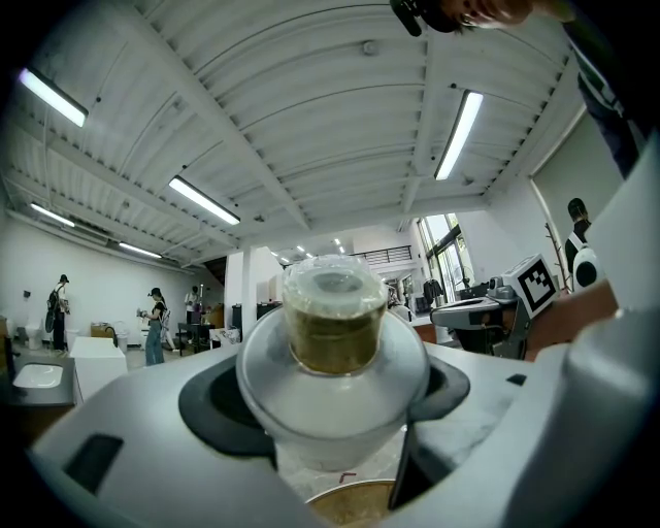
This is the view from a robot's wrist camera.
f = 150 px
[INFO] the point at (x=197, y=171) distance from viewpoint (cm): 153
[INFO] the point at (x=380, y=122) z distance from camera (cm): 130
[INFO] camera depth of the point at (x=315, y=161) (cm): 181
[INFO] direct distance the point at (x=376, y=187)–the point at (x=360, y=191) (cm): 28
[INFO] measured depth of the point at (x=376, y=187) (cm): 239
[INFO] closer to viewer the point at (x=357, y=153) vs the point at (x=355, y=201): point at (x=357, y=153)
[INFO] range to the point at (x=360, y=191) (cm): 249
